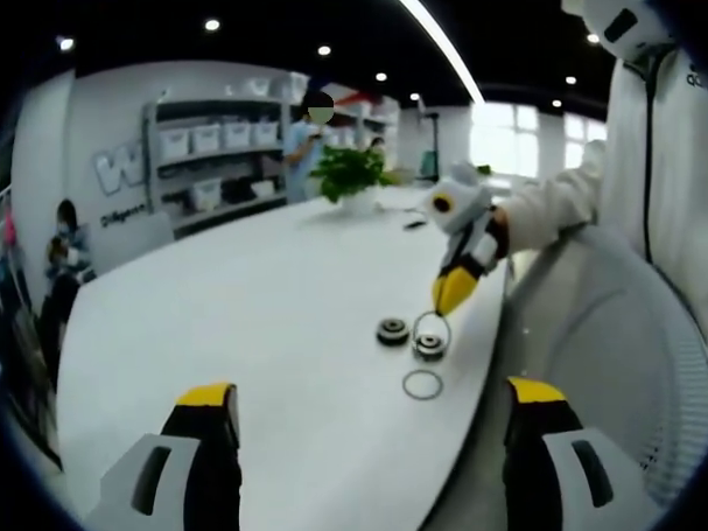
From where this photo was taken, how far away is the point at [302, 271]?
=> Around 54.4 cm.
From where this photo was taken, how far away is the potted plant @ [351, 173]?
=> Around 90.6 cm.
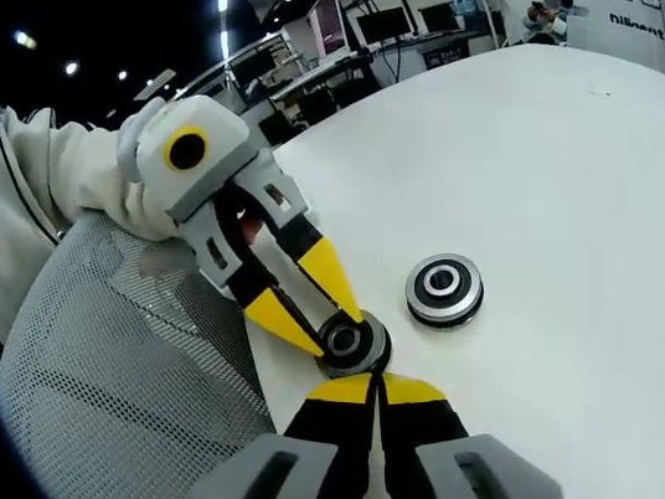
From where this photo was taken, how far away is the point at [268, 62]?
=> Around 296.9 cm.
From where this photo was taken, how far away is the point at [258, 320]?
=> Around 13.7 cm.
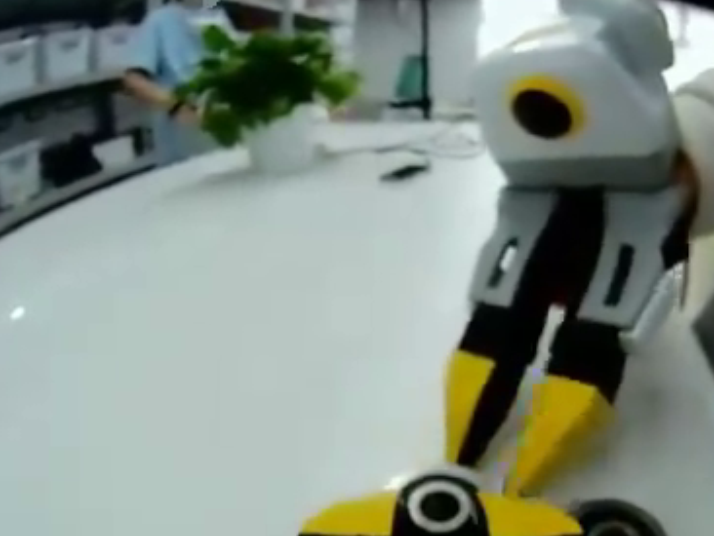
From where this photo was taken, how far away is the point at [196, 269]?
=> Around 36.5 cm.
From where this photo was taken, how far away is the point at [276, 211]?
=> Around 52.4 cm.
